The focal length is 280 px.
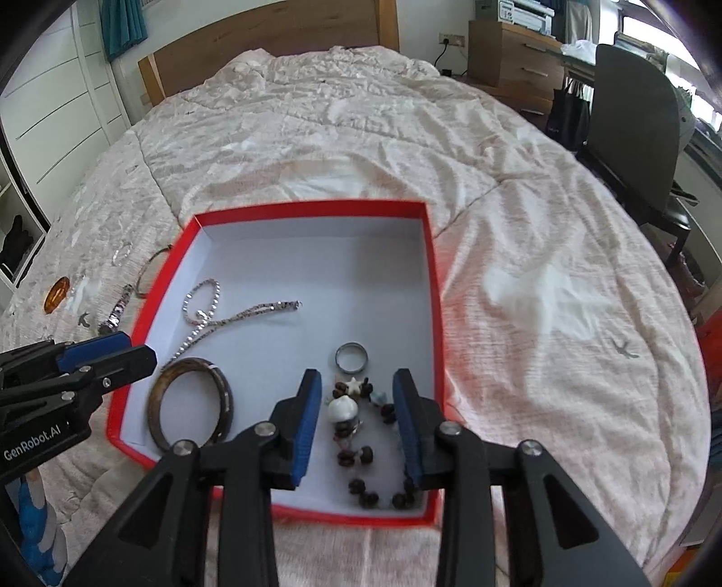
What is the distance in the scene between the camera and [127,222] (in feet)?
1.002

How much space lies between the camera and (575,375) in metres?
0.135

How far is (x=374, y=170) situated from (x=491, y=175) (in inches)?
5.44

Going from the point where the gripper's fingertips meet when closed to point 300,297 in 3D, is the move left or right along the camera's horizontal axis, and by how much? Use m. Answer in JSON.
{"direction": "left", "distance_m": 0.043}

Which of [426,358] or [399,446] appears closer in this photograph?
[399,446]

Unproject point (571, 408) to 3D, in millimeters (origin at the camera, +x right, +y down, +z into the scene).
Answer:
(132, 65, 124)

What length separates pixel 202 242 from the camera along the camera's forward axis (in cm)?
22.7

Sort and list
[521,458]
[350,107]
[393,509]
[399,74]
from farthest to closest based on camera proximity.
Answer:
[399,74] → [350,107] → [393,509] → [521,458]

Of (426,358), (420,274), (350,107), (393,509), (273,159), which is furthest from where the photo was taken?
(350,107)

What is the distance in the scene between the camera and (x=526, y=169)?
0.870 ft

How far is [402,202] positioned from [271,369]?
15.2 cm

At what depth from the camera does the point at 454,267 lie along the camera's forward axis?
0.197m

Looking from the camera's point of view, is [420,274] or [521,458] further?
[420,274]

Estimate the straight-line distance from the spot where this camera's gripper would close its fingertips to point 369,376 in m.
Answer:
0.036

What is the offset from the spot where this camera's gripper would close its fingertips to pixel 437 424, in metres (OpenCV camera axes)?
(0.025, 0.002, -0.048)

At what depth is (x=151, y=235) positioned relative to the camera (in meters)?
0.267

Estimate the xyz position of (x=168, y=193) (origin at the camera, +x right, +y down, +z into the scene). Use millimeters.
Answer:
(-287, -168, 326)

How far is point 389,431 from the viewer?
14.5 cm

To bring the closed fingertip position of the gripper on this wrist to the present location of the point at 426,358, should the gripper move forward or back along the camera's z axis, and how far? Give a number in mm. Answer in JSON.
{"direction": "forward", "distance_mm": 36}

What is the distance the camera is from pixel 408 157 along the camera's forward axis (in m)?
0.293

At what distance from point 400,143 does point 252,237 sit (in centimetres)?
23.3

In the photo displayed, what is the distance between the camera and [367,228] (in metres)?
0.219

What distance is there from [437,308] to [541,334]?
77mm

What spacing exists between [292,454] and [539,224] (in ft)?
0.861

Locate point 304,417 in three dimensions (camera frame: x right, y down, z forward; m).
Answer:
(-0.017, 0.036, 0.083)

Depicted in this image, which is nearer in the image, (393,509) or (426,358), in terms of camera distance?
(393,509)

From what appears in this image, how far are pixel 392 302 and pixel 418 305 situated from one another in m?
0.018
